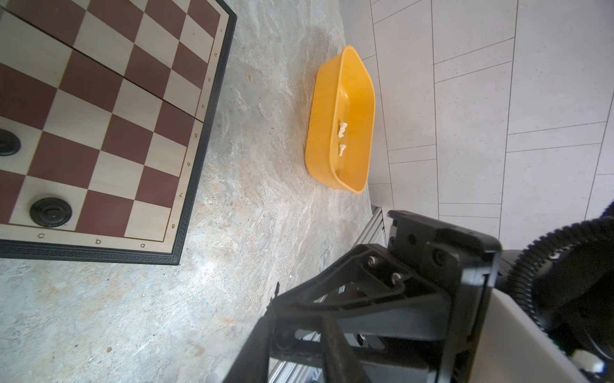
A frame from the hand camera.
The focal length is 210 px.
Estimate the position of the dark round disc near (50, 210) with respect to the gripper's fingertips: three numbers x, y, z in cm, camera axes x right, y down, z forward. -17.2, -4.7, 5.6
